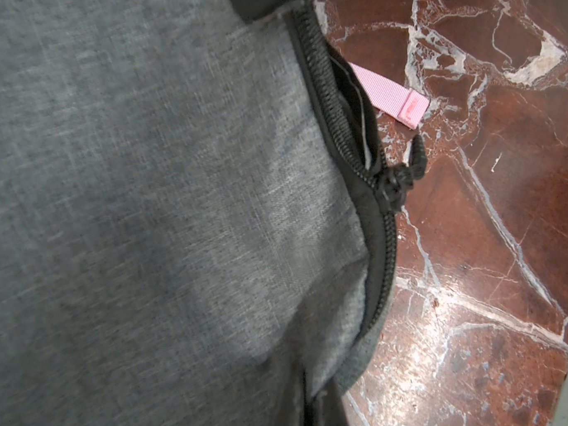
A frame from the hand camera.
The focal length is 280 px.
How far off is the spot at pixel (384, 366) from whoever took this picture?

around 15.6 cm

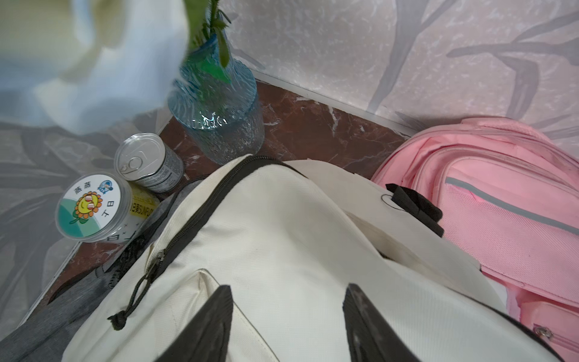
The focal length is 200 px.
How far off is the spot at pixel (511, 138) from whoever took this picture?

around 30.2 cm

